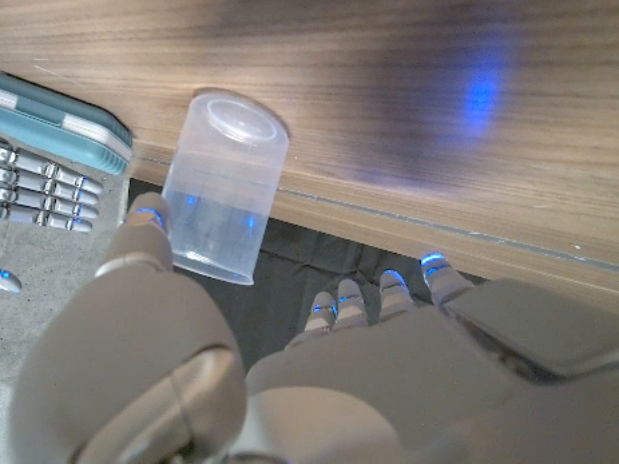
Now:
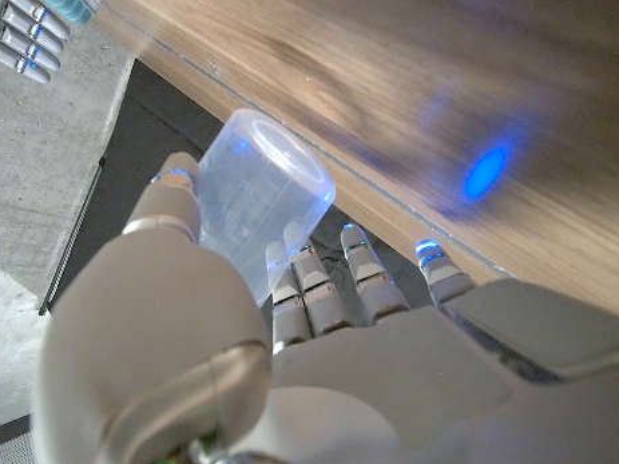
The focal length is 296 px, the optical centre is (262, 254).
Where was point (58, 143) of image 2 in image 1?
[80, 269]
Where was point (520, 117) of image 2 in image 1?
[434, 150]
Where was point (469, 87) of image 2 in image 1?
[401, 144]
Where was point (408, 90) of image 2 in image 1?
[368, 152]
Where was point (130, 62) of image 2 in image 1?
[126, 182]
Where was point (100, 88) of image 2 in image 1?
[107, 211]
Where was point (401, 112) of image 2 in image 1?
[368, 163]
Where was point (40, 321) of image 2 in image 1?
hidden
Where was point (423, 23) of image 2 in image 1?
[365, 125]
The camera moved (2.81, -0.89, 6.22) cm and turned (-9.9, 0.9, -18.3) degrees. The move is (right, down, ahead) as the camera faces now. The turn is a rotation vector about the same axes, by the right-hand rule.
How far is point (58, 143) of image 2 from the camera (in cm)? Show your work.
Match in image 1: (80, 269)
Lens distortion: small, but non-square pixels can throw off triangulation
Estimated depth ≈ 78.2 cm
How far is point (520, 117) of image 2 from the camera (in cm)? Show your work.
Match in image 1: (434, 150)
Lens distortion: small, but non-square pixels can throw off triangulation
Estimated depth ≈ 8.5 cm
